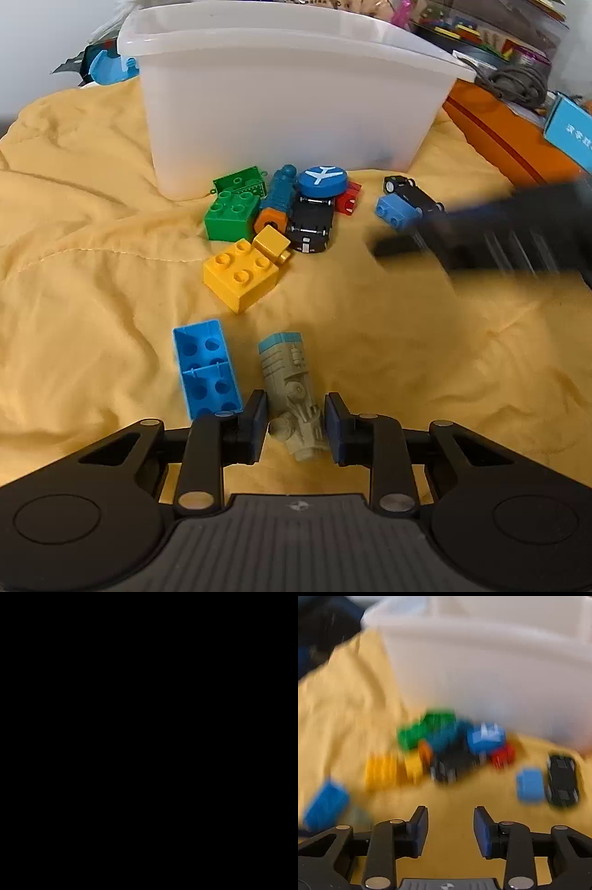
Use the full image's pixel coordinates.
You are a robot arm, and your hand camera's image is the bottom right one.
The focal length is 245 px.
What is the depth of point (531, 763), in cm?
23.7
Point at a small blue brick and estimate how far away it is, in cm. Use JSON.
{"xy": [531, 785], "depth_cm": 20.6}
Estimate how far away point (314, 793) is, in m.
0.22
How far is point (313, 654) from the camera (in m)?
0.70
